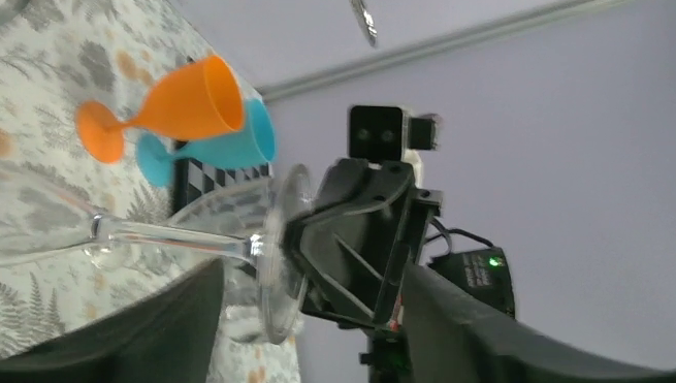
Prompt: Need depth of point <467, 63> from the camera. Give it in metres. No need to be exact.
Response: 1.03 m

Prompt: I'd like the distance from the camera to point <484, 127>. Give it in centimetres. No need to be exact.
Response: 99 cm

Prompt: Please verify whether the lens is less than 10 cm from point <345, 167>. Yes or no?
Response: no

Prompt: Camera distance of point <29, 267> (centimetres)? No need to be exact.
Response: 38 cm

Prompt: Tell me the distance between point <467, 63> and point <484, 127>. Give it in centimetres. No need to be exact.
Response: 16 cm

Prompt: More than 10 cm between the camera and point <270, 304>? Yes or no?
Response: yes

